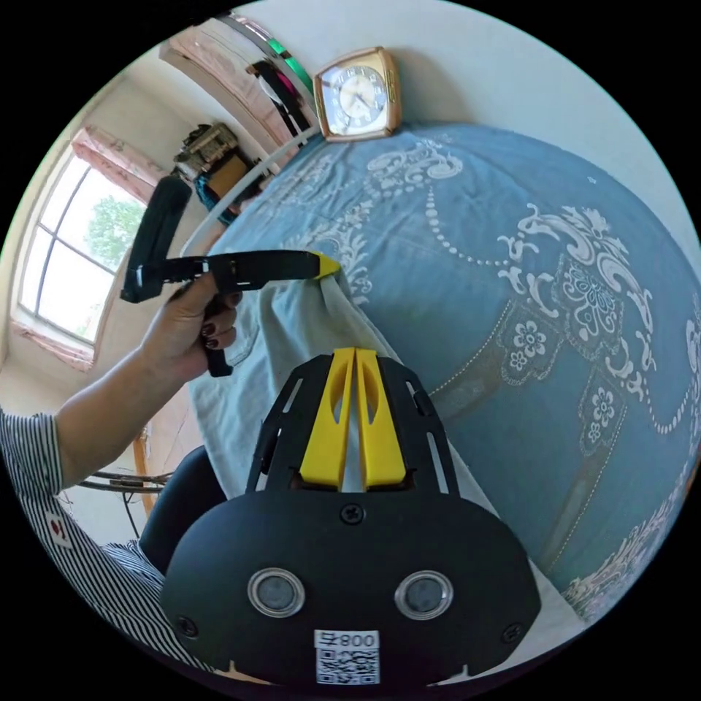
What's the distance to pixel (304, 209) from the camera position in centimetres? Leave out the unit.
63.5
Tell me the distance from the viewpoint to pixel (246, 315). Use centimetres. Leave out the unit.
49.4
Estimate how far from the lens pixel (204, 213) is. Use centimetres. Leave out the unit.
262.3
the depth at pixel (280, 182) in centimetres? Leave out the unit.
88.1
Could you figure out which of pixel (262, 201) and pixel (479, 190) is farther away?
pixel (262, 201)
